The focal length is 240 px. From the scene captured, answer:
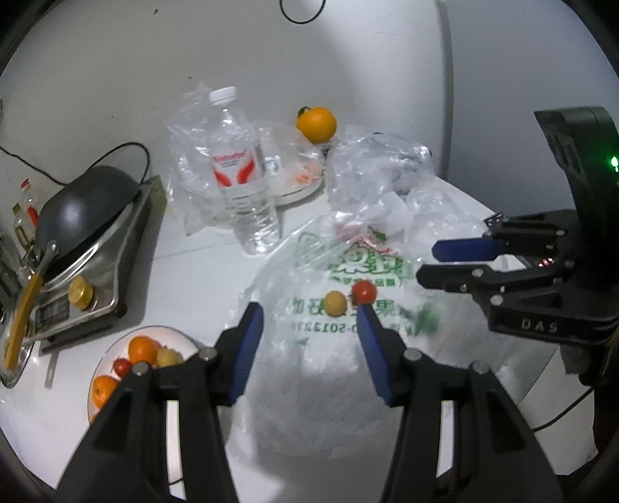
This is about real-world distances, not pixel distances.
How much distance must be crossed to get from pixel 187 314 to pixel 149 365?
22.1 cm

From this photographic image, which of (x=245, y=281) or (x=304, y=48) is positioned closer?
(x=245, y=281)

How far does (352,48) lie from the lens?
1.552ft

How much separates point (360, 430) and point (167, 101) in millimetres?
688

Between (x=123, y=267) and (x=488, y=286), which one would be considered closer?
(x=488, y=286)

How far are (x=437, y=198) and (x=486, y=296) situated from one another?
0.220 m

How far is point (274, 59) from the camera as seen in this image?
1.460ft

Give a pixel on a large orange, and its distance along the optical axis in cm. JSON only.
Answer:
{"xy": [316, 123], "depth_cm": 48.3}

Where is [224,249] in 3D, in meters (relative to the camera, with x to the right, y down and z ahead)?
(-0.130, 0.000, 0.353)

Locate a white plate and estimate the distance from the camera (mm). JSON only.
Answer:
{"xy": [176, 334], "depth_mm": 204}

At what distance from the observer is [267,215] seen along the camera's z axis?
0.309 m

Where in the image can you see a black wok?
[83, 201]

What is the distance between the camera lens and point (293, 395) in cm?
17.6

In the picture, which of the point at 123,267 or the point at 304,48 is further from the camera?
the point at 304,48

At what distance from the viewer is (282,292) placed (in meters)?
0.250

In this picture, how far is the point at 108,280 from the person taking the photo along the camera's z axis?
0.709ft

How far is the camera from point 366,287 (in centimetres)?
23.7

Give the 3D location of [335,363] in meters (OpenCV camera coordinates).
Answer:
(0.025, 0.104, 0.198)

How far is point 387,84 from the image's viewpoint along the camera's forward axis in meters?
0.565

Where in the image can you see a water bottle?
(244, 170)

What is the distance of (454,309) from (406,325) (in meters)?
0.060
